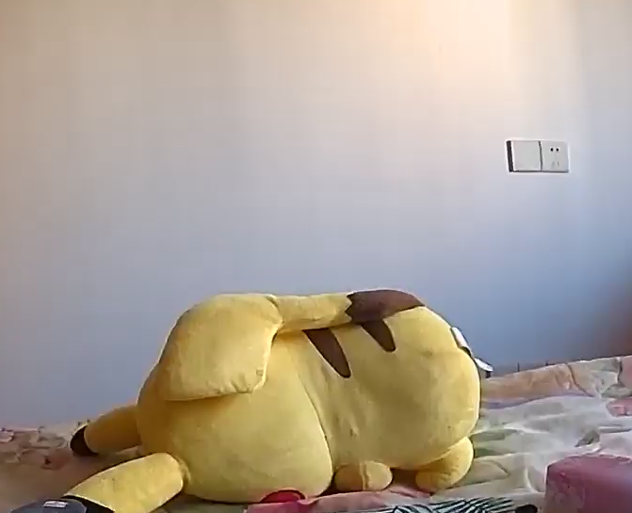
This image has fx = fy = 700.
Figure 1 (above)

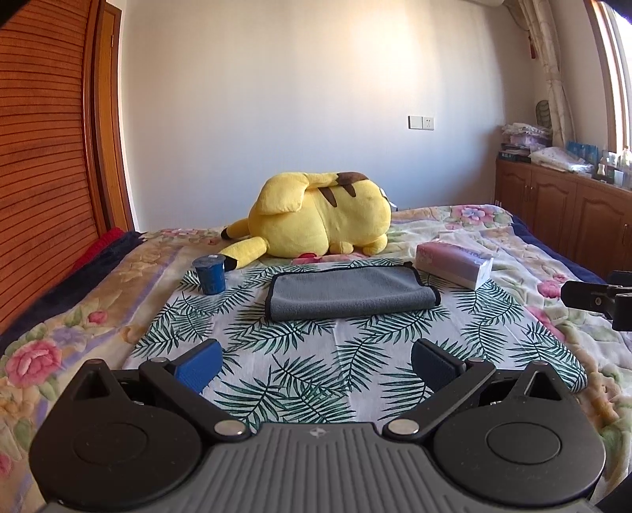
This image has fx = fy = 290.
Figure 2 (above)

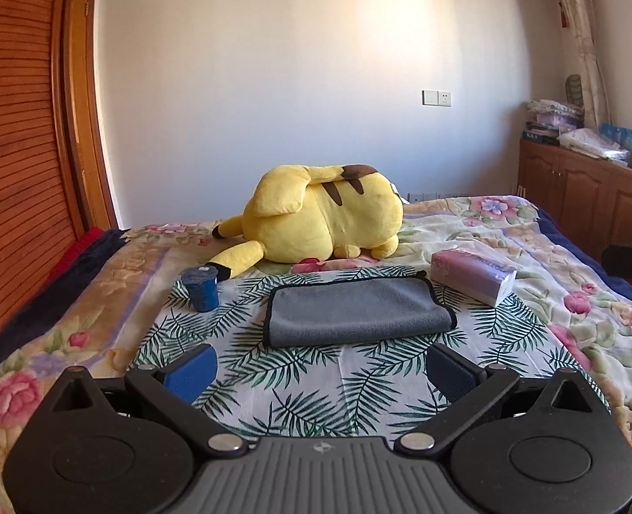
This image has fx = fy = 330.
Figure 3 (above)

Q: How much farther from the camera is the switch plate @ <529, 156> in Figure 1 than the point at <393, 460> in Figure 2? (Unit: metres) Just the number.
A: 1.75
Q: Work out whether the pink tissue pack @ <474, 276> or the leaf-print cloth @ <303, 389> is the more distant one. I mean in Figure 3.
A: pink tissue pack
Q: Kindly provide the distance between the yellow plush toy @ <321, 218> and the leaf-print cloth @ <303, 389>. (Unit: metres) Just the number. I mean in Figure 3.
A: 0.43
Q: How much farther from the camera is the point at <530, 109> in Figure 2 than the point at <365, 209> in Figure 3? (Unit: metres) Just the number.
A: 0.73
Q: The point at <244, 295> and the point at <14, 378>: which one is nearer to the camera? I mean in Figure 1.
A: point at <244, 295>
